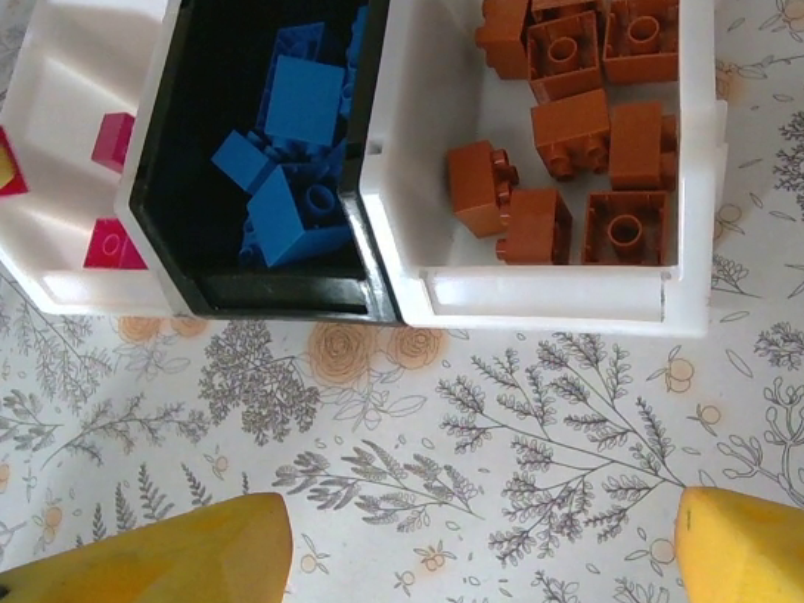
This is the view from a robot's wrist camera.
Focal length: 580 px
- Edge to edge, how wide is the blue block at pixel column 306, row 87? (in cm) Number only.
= 3.0
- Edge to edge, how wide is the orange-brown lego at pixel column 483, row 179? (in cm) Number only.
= 2.7
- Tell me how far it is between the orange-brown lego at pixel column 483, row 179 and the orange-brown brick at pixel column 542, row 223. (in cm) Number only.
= 3.4
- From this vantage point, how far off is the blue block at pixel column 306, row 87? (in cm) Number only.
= 27.1
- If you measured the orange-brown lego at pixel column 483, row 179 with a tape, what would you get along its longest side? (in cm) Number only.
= 4.1
